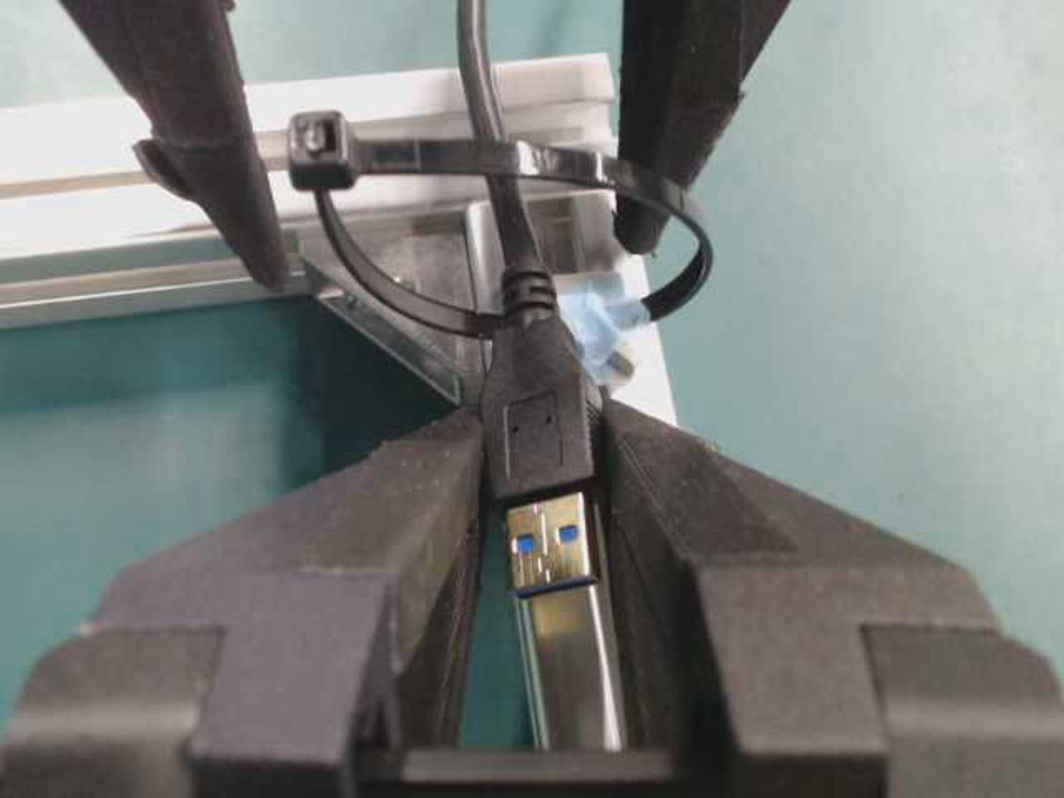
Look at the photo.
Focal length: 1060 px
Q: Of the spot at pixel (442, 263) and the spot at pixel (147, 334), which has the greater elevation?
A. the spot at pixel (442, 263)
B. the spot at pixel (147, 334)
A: A. the spot at pixel (442, 263)
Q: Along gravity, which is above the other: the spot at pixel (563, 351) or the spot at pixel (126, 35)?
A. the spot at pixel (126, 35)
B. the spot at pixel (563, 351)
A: A. the spot at pixel (126, 35)
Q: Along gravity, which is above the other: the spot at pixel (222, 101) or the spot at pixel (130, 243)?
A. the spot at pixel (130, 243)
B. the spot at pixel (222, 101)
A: B. the spot at pixel (222, 101)
